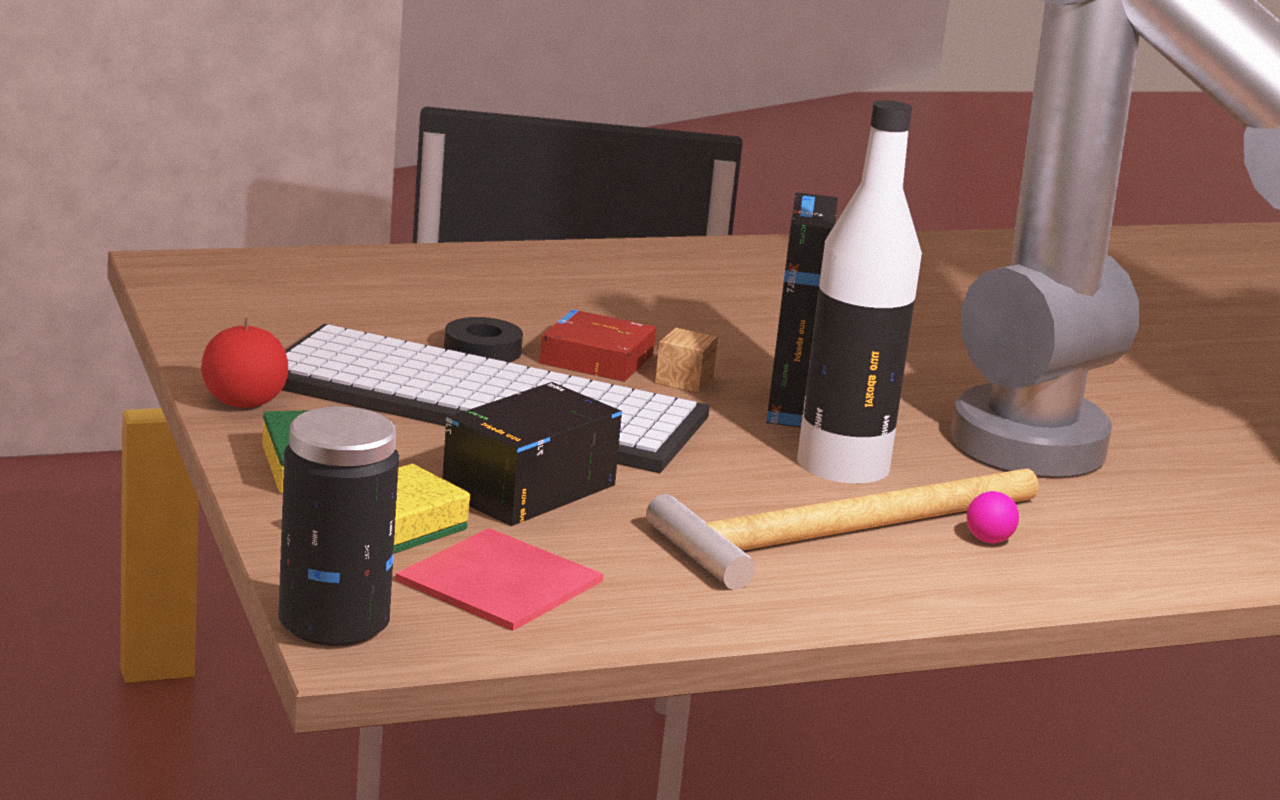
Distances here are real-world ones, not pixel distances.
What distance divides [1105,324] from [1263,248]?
752 mm

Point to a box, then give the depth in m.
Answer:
(532, 451), 1.687 m

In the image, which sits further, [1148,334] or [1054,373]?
[1148,334]

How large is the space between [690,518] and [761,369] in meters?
0.393

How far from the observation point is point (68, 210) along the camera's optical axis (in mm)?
3735

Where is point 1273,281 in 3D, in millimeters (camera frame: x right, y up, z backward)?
(672, 126, -2427)

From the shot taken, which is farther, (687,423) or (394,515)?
(687,423)

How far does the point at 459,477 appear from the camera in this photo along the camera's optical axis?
1.721 m

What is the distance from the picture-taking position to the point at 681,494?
177.9 centimetres

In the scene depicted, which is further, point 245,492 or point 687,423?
point 687,423

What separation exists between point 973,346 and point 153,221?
7.235 ft

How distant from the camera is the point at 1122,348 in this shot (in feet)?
6.205

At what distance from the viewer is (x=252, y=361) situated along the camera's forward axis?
1.822 meters

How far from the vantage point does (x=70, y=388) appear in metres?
3.854

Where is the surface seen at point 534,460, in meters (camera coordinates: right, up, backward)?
(-0.078, -0.045, -1.693)

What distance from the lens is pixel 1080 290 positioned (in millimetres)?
1843

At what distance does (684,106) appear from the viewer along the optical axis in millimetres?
6275

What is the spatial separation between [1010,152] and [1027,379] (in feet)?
14.939

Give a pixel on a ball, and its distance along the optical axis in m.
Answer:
(992,517), 1.726 m
